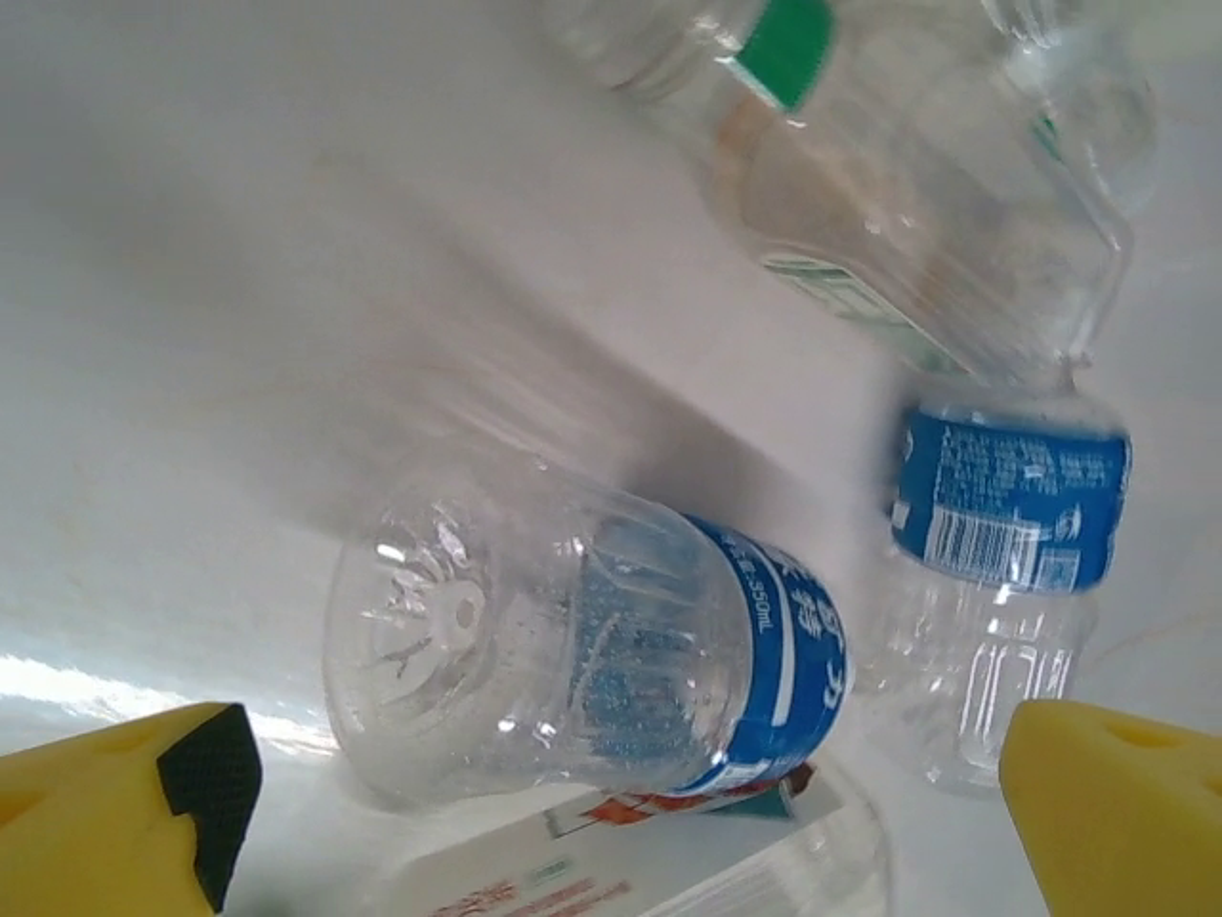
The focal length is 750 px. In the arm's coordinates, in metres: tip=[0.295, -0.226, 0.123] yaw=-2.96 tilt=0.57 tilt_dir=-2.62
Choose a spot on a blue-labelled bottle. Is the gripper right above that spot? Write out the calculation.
Blue-labelled bottle: pixel (575, 652)
Where the gripper would land: (411, 521)
Error right in the picture: about 0.022 m
Error up in the picture: about -0.022 m
Picture right, in the arm's axes = (cos(yaw), sin(yaw)) = (cos(-2.96), sin(-2.96)) = (-0.984, -0.181)
Picture up, in the arm's axes = (-sin(yaw), cos(yaw)) = (0.181, -0.984)
Move = error right * picture right + error up * picture up = 0.022 * (-0.984, -0.181) + (-0.022) * (0.181, -0.984) = (-0.026, 0.018) m
Goal = tip + move = (0.295, -0.226) + (-0.026, 0.018) = (0.269, -0.208) m
Distance to move = sqrt((-0.026)^2 + 0.018^2) = 0.032 m
Lined up (within 0.02 m)? 0.032 >= 0.02, so no
